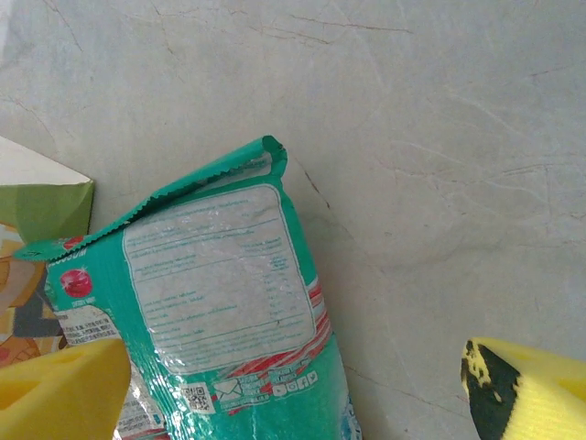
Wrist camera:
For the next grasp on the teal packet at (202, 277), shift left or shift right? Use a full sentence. To reach the teal packet at (202, 277), the hand has to go left.
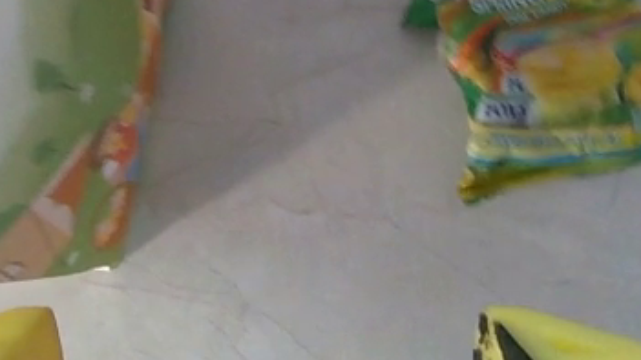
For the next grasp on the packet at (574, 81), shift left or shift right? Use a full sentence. To reach the packet at (574, 81), the hand has to go right.
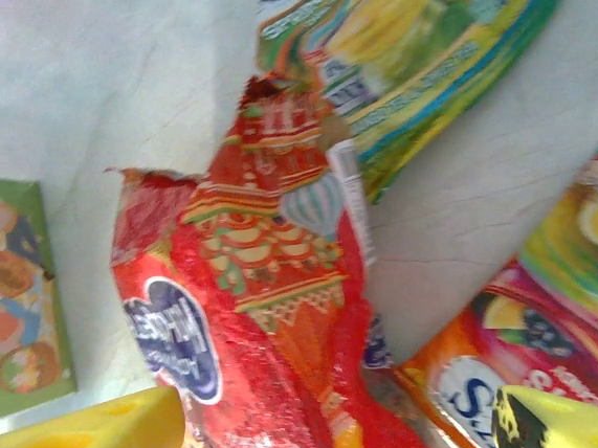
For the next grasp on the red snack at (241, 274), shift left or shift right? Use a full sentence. To reach the red snack at (241, 274), the hand has to go left.
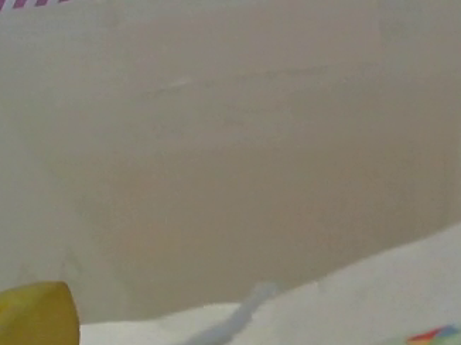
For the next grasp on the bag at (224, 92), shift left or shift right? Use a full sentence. To reach the bag at (224, 92), the hand has to go left.
